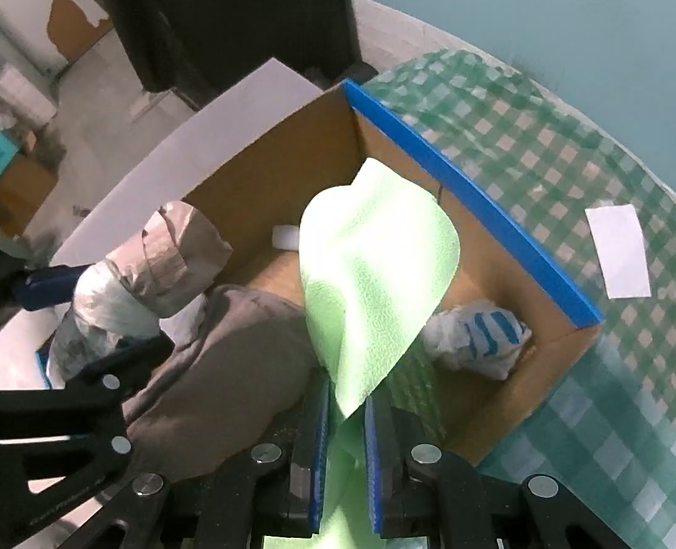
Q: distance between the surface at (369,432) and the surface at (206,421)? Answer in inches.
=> 5.5 in
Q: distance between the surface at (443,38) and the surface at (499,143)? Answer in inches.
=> 12.1 in
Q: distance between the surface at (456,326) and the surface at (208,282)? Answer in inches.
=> 6.3 in
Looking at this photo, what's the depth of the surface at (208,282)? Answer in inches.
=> 6.9 in
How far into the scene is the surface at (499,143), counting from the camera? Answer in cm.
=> 70.3 cm
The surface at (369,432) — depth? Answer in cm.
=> 8.7 cm
